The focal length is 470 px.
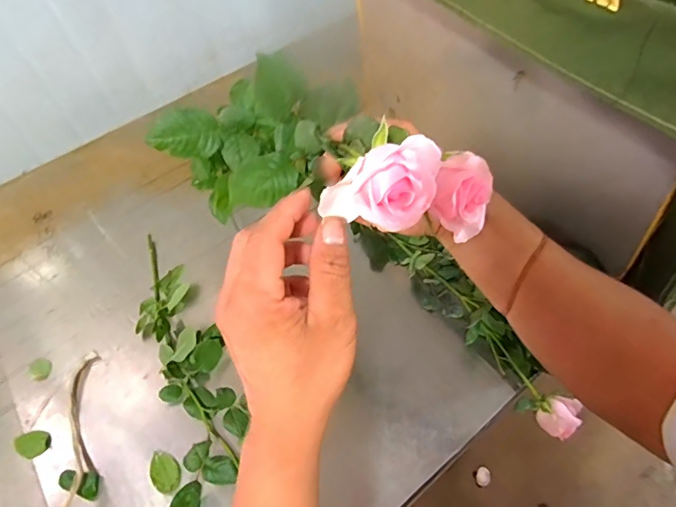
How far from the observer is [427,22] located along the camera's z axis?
61.6cm

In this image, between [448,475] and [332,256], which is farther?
[448,475]

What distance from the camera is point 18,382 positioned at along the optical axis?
71.5 cm

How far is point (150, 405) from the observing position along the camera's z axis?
26.50 inches

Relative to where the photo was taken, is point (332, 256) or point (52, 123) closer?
point (332, 256)

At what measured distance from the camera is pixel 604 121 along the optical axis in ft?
1.576

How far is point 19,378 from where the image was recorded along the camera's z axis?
0.718 metres

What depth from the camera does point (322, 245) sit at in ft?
0.872

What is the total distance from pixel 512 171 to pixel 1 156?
1.105m

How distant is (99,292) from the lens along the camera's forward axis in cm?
79.7

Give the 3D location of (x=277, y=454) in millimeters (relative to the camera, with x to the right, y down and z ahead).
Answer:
(-31, 107, 253)

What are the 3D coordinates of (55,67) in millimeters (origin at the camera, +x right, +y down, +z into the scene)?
(-622, -410, 1091)

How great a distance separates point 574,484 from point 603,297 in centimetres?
106.3

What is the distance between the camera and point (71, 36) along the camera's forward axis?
1076 mm

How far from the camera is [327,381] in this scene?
25.7 cm

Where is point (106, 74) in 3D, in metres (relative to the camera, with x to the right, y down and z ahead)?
(-0.546, -0.422, 1.160)

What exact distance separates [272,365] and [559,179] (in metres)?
0.517

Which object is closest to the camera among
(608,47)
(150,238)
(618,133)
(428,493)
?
(608,47)

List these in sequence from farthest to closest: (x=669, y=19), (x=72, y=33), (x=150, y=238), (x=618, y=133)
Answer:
(x=72, y=33)
(x=150, y=238)
(x=618, y=133)
(x=669, y=19)

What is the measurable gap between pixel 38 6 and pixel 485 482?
151.0 centimetres

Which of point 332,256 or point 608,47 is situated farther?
point 608,47

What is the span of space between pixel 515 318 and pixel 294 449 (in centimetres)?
19.9

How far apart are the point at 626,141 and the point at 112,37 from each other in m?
1.108
